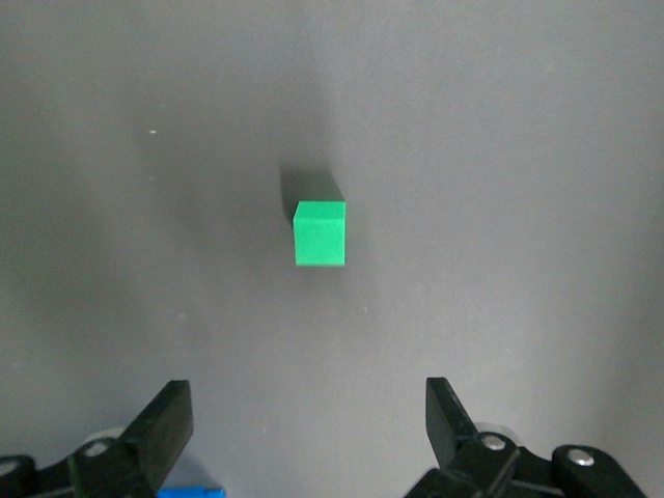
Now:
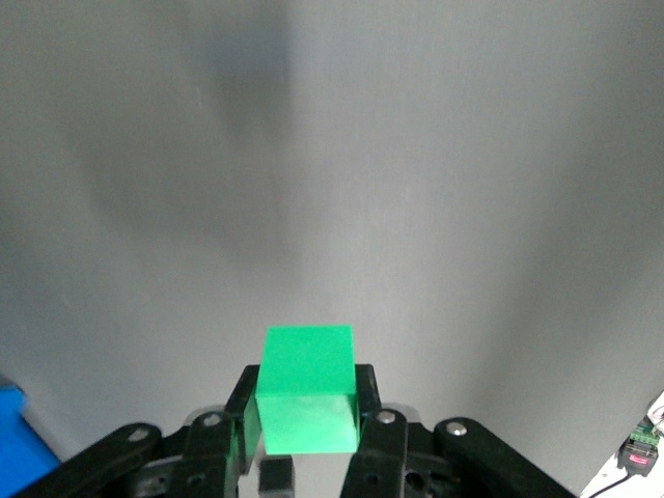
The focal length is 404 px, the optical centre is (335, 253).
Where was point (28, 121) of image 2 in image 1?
[259, 333]
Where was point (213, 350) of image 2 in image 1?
[363, 464]
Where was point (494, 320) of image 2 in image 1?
[590, 435]
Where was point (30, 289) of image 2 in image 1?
[242, 428]
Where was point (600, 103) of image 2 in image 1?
[648, 287]
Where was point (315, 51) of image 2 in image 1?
[440, 281]
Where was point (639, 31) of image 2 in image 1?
out of view
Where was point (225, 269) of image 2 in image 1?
[376, 409]
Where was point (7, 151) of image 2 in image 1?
[244, 350]
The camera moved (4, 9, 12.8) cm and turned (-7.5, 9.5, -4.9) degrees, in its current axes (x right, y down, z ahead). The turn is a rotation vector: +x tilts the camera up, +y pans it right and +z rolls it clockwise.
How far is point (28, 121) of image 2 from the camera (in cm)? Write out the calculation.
Same point in image 1: (259, 333)
Lens distortion: small
Without the rotation = (259, 333) rotated by (7.5, -9.5, 4.9) degrees = (184, 272)
Shift in x = 184 − 28 = 156 px
Pixels from centre = 184 − 335 = -151 px
Depth = (focal length × move right − pixels from centre × move ahead) / shift = (404 × 4 − (-151) × 12.8) / 156 = (1616 − (-1932.8)) / 156 = 3548.8 / 156 = 22.7 cm
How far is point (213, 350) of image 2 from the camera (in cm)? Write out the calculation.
Same point in image 1: (363, 464)
Lens distortion: small
Without the rotation = (363, 464) rotated by (7.5, -9.5, 4.9) degrees = (281, 400)
Shift in x = 281 − 213 = 68 px
Pixels from centre = 281 − 335 = -54 px
Depth = (focal length × move right − pixels from centre × move ahead) / shift = (404 × 4 − (-54) × 12.8) / 68 = (1616 − (-691.2)) / 68 = 2307.2 / 68 = 33.9 cm
